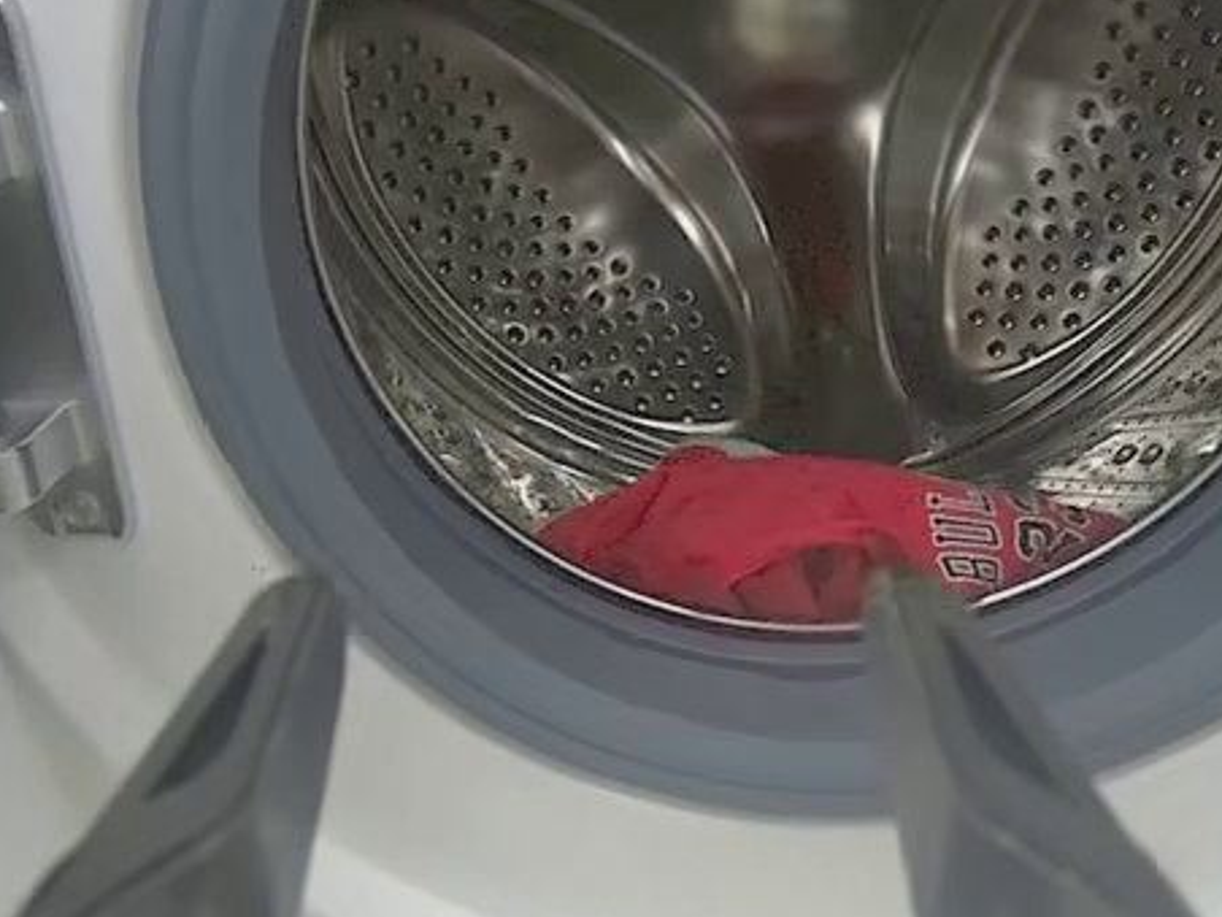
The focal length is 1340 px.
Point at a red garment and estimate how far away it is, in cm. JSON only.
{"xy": [739, 534], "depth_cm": 45.3}
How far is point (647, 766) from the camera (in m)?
0.40
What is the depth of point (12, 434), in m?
0.34
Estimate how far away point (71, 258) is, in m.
0.33
